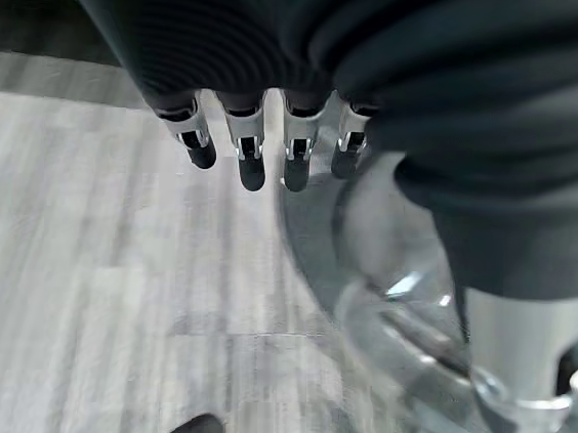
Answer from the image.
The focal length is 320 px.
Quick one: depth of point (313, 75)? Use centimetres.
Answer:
Point (313, 75) appears at a camera distance of 7.8 cm.
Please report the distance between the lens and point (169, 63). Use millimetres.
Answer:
The estimated depth of point (169, 63) from the camera is 75 mm.
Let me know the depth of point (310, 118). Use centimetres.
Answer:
The distance from the camera to point (310, 118) is 12.1 cm.
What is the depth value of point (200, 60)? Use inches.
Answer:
From the lens, point (200, 60) is about 2.9 in away.
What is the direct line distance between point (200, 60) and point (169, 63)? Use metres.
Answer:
The distance of point (200, 60) from point (169, 63) is about 0.007 m.
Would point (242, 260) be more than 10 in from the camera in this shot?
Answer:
Yes.
